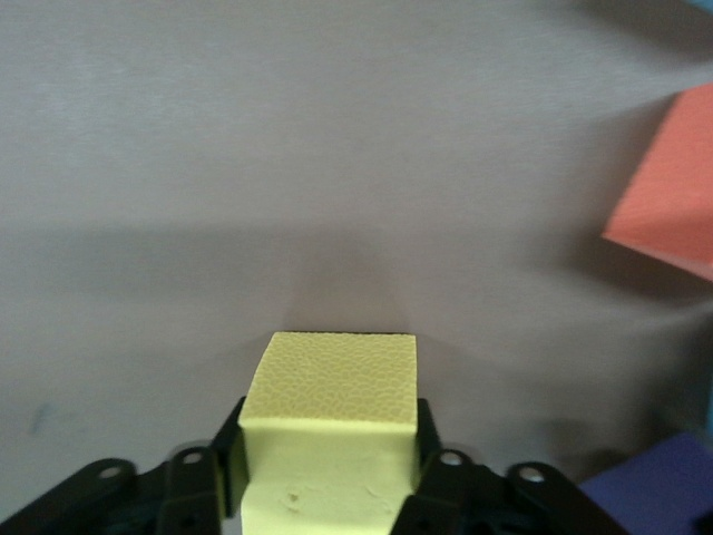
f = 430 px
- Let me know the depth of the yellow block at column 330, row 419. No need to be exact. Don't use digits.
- thirteen centimetres
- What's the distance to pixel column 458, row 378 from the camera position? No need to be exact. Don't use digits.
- nineteen centimetres
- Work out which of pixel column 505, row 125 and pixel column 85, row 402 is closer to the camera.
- pixel column 505, row 125
